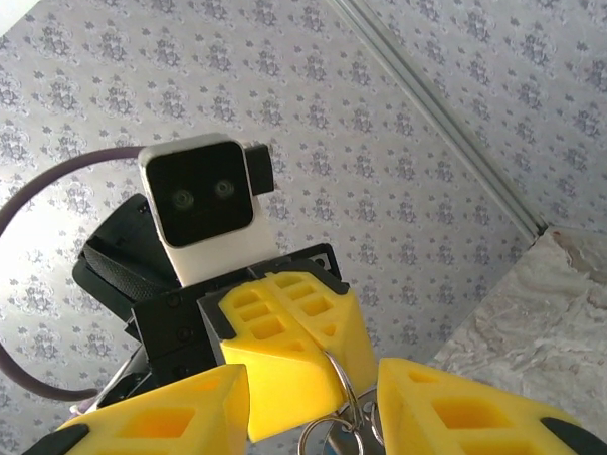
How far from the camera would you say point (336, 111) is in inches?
29.33

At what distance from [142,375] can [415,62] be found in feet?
2.279

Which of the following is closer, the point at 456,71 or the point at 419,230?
the point at 456,71

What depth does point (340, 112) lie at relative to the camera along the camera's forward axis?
2.448 feet

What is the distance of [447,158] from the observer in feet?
2.620

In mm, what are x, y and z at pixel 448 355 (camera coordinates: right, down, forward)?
(279, 245, 746)

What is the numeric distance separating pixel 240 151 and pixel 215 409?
12.2cm

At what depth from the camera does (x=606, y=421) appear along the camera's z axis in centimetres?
47.2

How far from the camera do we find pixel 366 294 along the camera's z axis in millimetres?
799

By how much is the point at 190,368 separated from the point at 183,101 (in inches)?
24.10

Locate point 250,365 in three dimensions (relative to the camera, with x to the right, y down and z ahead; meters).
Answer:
(-0.016, 0.042, 0.119)

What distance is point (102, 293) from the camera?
0.252 metres

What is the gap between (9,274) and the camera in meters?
0.666

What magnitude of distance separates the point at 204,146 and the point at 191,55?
60.4 centimetres

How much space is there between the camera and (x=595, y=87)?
487 millimetres

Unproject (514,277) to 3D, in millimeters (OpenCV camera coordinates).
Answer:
(415, 99, 763)

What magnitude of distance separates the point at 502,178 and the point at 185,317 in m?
0.791

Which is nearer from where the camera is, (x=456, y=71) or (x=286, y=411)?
(x=286, y=411)

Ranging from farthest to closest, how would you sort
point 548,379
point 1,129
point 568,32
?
point 1,129 → point 548,379 → point 568,32

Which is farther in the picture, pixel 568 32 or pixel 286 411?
pixel 568 32

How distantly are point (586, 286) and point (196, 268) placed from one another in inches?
26.88

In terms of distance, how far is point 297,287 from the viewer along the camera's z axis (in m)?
0.150

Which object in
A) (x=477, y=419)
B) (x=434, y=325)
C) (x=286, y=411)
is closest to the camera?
(x=477, y=419)
